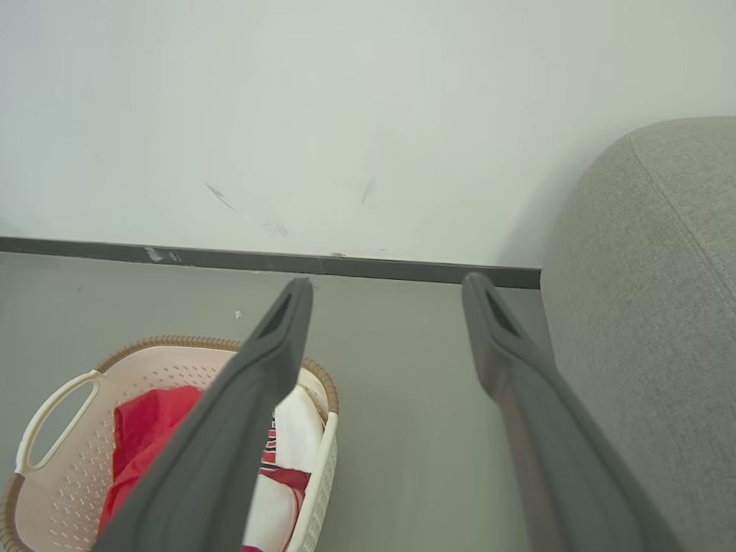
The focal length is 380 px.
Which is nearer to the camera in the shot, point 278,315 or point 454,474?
point 278,315

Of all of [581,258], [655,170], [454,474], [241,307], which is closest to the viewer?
[655,170]

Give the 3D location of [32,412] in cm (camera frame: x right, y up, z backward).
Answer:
(-50.8, -20.7, -55.3)

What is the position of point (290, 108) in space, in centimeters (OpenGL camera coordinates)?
(-10.0, 21.7, -48.7)

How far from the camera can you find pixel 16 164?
25.53 inches

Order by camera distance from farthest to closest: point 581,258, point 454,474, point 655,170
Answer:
point 454,474 → point 581,258 → point 655,170

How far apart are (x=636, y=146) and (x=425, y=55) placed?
23.0 cm

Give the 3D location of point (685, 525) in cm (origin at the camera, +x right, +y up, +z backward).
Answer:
(17.1, -13.5, -19.7)

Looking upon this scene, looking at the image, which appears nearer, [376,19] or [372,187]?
[376,19]

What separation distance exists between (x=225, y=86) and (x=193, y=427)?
0.518m

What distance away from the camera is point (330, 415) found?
35.5 centimetres

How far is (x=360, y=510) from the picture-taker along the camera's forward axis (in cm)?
43.7

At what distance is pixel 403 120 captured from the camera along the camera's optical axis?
470 mm

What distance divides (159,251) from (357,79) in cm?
53.8

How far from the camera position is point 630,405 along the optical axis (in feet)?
0.847

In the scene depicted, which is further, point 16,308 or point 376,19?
point 16,308

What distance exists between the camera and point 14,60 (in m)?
0.503

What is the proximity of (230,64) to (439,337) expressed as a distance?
476 mm

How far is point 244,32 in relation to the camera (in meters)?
0.428

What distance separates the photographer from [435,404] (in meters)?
0.523

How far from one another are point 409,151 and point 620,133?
0.246m

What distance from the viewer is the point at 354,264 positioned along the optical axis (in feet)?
2.224

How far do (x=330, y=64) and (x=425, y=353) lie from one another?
41.3 cm
